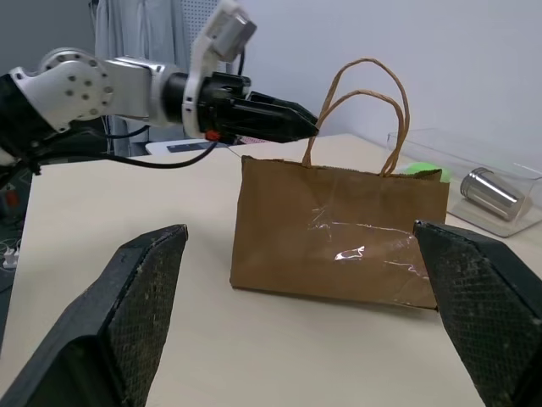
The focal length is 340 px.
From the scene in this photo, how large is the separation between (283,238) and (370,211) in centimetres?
8.9

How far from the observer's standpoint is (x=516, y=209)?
1.672 feet

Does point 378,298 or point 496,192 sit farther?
point 496,192

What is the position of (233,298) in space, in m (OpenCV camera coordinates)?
(-0.035, 0.094, 0.339)

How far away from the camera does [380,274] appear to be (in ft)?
1.063

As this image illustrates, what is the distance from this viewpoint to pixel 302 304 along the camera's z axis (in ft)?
1.106

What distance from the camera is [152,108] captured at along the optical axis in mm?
303

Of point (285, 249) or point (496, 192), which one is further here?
point (496, 192)

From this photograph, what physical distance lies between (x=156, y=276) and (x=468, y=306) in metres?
0.071

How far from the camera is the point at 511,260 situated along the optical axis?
70 millimetres

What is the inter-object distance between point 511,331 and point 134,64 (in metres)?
0.322

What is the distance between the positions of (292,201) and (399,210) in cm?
10.3

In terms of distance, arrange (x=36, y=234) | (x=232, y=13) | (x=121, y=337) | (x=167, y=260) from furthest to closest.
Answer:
(x=36, y=234) → (x=232, y=13) → (x=167, y=260) → (x=121, y=337)

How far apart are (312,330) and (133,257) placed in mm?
266

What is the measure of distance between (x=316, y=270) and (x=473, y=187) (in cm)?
39.5

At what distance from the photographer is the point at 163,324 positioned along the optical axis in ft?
0.267

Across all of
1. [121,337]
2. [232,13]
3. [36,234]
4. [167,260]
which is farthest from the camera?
[36,234]

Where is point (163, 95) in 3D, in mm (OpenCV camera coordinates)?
(-94, -99, 300)

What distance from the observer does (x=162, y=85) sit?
0.297 m

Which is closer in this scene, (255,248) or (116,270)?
(116,270)

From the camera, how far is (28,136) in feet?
0.908

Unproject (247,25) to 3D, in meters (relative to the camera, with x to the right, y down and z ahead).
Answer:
(-0.017, -0.147, 0.272)

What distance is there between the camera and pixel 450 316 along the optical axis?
3.24 inches
